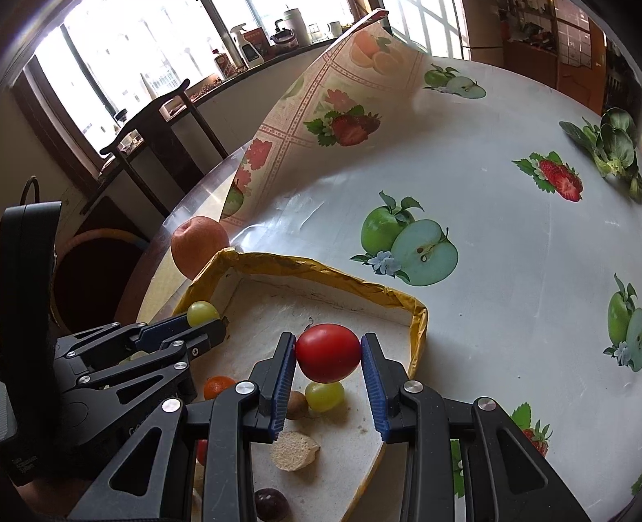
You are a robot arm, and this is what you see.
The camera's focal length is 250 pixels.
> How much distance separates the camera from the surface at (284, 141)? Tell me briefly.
Looks like 11.5 inches.
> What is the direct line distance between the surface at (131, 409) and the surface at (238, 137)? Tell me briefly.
Close to 48.3 inches.
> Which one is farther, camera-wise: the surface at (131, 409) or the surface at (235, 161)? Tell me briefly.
The surface at (235, 161), by depth.
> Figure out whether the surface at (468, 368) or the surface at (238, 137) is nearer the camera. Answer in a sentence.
The surface at (468, 368) is closer to the camera.
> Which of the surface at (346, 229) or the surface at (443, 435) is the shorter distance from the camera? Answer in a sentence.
That would be the surface at (443, 435).
